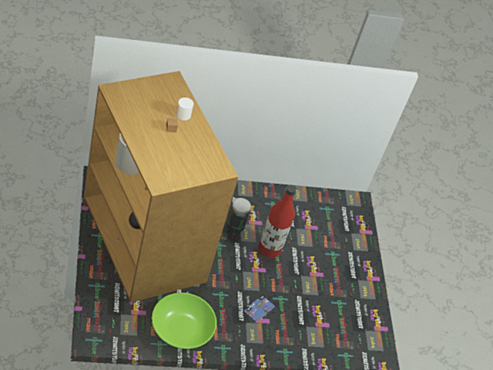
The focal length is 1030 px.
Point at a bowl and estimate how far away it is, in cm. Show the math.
Position in the image: (184, 321)
Endpoints: (152, 320), (216, 320)
Apparent size = 216 - 152 = 64 px
Actual size ≈ 18.5 cm
Distance = focal length × actual size / apparent size = 1030 × 18.5 / 64 = 297.7 cm
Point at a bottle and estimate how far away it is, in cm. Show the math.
Position in the image: (278, 225)
Endpoints: (268, 216), (290, 225)
Apparent size = √((290 - 268)² + (225 - 216)²) = 24 px
Actual size ≈ 7.3 cm
Distance = focal length × actual size / apparent size = 1030 × 7.3 / 24 = 313.3 cm
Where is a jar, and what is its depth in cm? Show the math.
Position in the image: (238, 215)
Endpoints: (233, 231), (243, 199)
Apparent size = √((243 - 233)² + (231 - 199)²) = 34 px
Actual size ≈ 11.2 cm
Distance = focal length × actual size / apparent size = 1030 × 11.2 / 34 = 339.3 cm
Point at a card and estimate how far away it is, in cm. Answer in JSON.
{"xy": [259, 308], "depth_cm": 312.7}
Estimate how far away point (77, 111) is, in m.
4.652
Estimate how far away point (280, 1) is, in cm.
544.6
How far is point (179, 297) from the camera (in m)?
3.053
